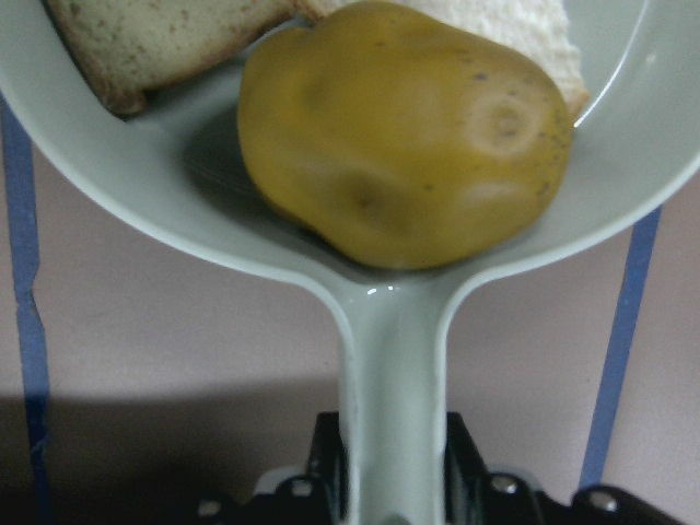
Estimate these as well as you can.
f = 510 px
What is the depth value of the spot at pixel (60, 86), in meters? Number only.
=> 0.145
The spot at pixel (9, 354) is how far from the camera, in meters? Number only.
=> 0.200
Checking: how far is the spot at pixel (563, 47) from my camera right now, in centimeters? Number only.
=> 16.3
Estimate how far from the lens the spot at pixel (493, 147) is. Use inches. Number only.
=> 5.1
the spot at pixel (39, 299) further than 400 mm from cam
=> no
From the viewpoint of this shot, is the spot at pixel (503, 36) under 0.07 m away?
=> no
